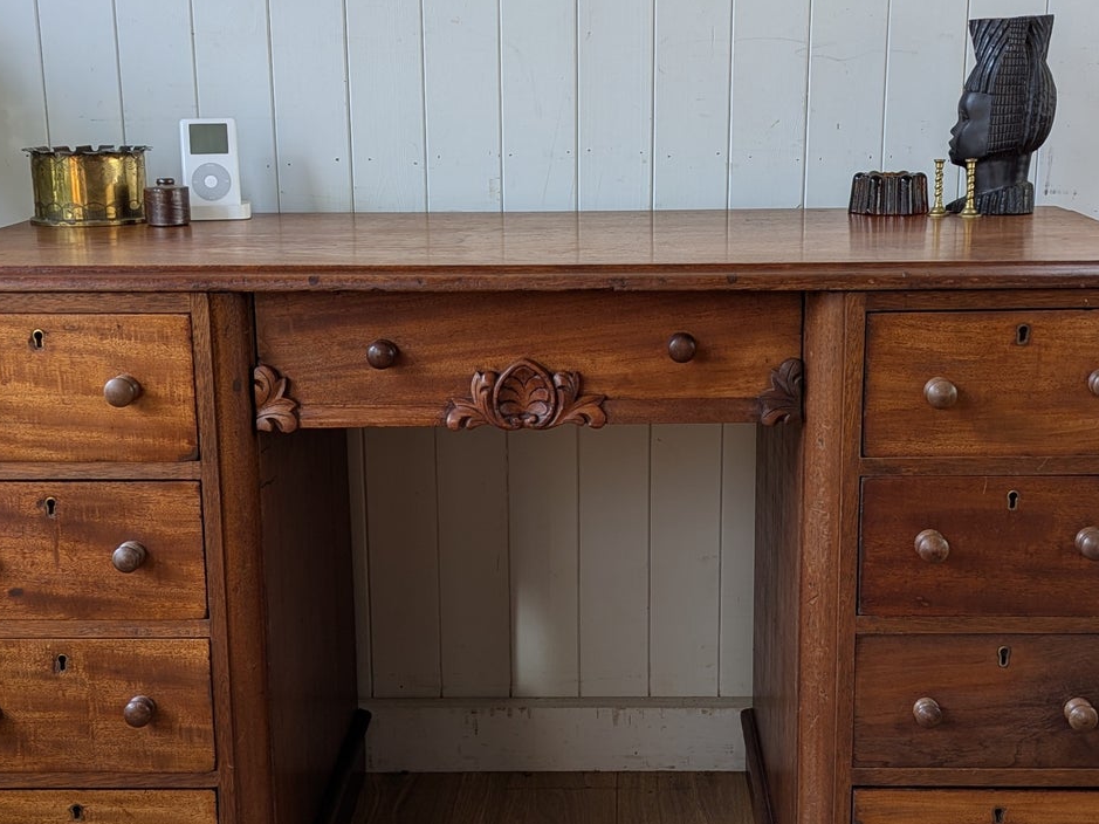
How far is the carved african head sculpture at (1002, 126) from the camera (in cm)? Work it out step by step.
Edges: (1021, 16), (987, 215)
Actual span ≈ 25.9 cm
Apparent span = √((1021 − 987)² + (215 − 16)²) = 202 px
Focal length ≈ 1670 px
Depth = focal length × actual span / apparent span = 1670 × 25.9 / 202 = 214.1 cm
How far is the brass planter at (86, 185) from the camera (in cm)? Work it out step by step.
Edges: (32, 186), (147, 184)
Actual span ≈ 15.5 cm
Apparent span = √((147 − 32)² + (186 − 184)²) = 115 px
Depth = focal length × actual span / apparent span = 1670 × 15.5 / 115 = 225.1 cm
